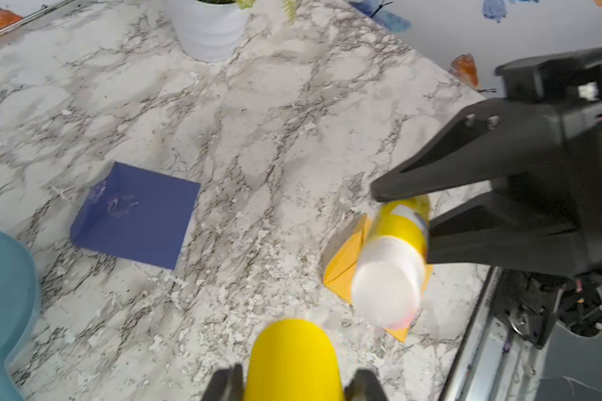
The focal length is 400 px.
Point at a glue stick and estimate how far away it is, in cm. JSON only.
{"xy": [388, 277], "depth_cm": 14.0}
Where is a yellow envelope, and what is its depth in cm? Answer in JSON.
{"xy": [341, 267], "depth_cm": 49.4}
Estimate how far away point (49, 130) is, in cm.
50.7
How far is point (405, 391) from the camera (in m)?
0.438
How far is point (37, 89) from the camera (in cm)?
53.5
